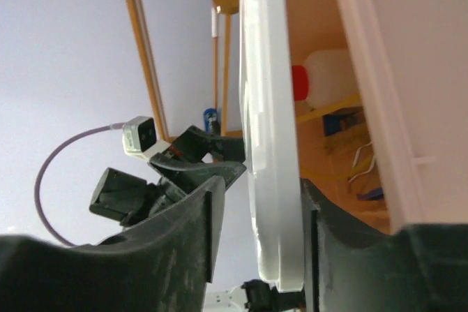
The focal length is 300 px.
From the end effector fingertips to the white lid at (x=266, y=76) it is 5 centimeters.
